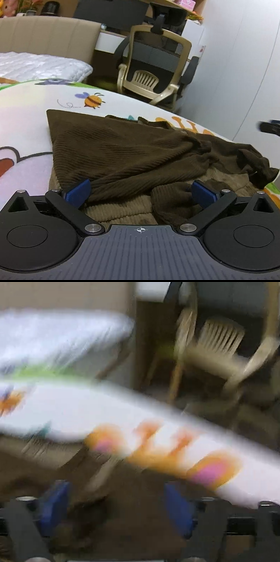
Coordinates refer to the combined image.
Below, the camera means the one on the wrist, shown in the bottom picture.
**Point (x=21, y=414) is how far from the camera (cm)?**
roughly 36.6 cm

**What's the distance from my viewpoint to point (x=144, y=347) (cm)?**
roughly 149.6 cm

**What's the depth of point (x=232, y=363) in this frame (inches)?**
roughly 36.9 in

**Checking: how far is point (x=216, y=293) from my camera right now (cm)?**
roughly 106.5 cm

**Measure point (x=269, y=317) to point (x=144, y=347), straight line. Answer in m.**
roughly 0.821 m

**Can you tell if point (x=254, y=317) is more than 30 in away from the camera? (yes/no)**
yes

